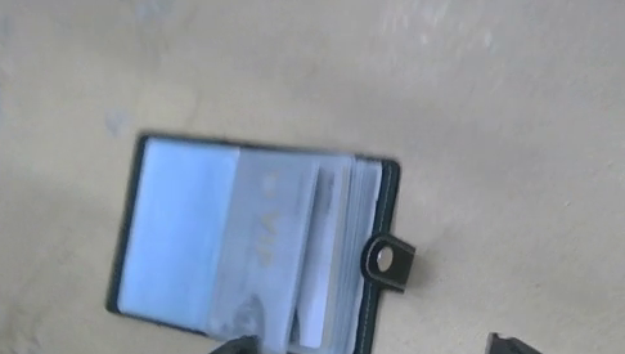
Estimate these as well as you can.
Seen from the camera, which is farther off, pixel (553, 287) or pixel (10, 264)? Format: JSON
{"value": "pixel (10, 264)"}
Any idea how far pixel (464, 131) is from pixel (73, 240), in centimetres? Format: JSON
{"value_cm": 24.3}
Is pixel (556, 218) at a shallower depth than pixel (73, 240)? Format: JSON
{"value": true}
Which sits in front relative to the camera, pixel (143, 1) or pixel (464, 131)? Format: JSON
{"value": "pixel (464, 131)"}
